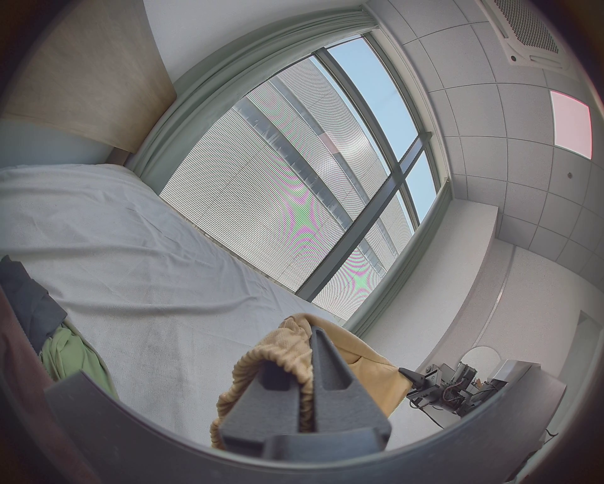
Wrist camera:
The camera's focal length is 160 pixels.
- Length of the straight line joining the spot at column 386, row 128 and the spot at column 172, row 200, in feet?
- around 6.7 ft
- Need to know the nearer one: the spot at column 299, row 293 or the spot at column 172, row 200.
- the spot at column 172, row 200
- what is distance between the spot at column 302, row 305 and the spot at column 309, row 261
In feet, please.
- around 1.4 ft
